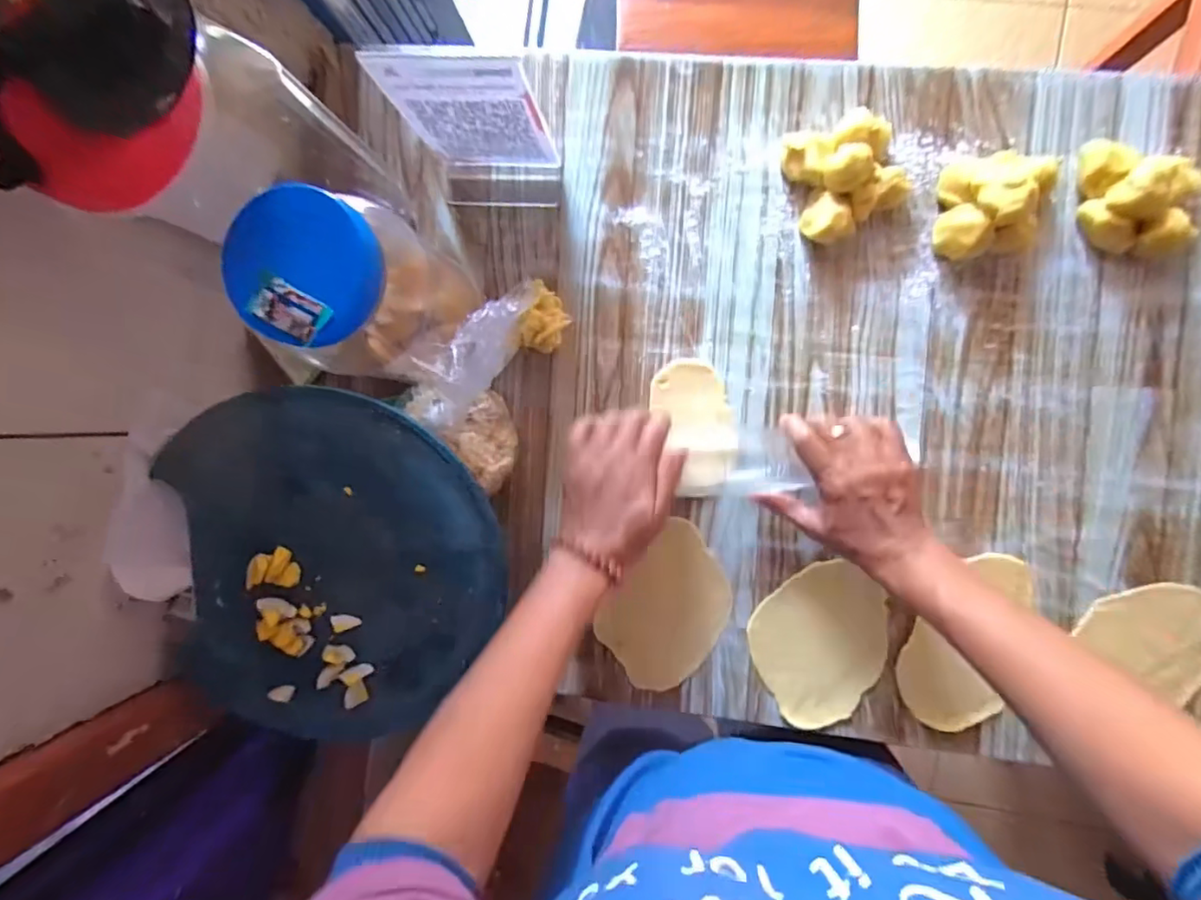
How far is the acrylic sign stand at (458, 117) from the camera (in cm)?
44.5
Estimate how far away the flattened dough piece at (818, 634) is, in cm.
51.3
